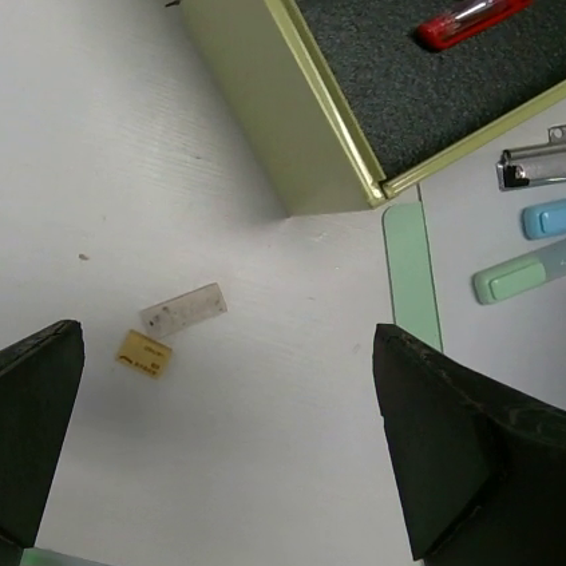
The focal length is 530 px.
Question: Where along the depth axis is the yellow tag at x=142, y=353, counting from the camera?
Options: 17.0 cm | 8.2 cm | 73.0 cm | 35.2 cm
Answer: 35.2 cm

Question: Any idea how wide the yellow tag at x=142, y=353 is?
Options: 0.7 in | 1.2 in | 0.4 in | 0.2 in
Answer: 1.2 in

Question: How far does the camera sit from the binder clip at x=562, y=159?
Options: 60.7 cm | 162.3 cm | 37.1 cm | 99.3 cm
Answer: 37.1 cm

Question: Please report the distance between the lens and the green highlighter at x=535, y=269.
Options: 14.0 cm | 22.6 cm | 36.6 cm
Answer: 36.6 cm

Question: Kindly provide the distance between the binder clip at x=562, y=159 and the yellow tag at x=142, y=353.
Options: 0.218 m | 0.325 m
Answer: 0.325 m

